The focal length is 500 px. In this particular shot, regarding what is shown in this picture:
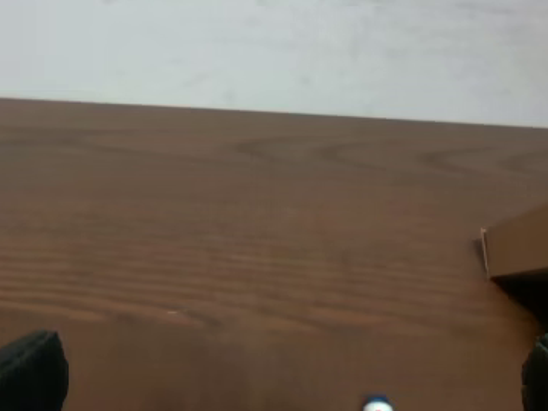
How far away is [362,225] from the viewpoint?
0.426m

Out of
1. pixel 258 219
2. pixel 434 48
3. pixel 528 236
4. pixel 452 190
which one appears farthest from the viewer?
pixel 434 48

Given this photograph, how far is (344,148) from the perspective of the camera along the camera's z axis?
54.6 centimetres

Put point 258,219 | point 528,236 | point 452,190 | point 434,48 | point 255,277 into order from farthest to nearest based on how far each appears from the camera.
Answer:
point 434,48, point 452,190, point 258,219, point 255,277, point 528,236

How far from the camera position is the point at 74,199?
44.4cm

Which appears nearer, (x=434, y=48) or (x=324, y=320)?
(x=324, y=320)

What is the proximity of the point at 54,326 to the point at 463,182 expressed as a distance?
0.386m

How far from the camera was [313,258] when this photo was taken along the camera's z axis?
1.268 feet

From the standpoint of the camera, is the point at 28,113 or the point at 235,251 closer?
the point at 235,251

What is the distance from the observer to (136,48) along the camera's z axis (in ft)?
1.924

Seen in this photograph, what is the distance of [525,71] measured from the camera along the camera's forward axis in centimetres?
57.6

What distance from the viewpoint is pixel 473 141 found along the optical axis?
57.4cm

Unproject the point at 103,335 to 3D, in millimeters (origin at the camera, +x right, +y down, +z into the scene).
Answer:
(-106, 81, 316)

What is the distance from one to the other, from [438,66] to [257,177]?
0.272 m

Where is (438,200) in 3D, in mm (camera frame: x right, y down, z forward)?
(155, -4, 461)

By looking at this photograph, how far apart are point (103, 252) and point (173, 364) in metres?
0.124

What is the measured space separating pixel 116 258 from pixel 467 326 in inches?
10.08

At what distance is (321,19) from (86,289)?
38.8cm

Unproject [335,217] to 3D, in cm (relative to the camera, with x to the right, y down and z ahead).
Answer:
(5.4, 1.0, 43.4)

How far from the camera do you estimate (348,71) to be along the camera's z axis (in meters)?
0.587

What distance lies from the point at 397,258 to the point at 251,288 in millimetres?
120

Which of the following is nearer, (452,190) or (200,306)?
(200,306)

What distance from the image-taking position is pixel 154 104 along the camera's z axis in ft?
2.050
